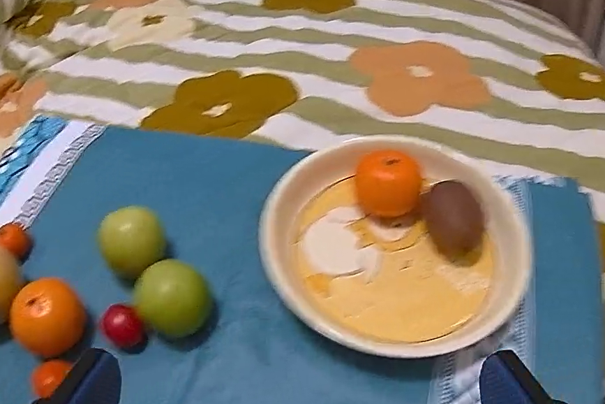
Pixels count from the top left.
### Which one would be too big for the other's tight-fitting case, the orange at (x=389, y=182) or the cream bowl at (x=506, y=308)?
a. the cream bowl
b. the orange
a

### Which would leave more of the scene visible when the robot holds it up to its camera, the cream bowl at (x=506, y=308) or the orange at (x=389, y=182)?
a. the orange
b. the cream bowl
a

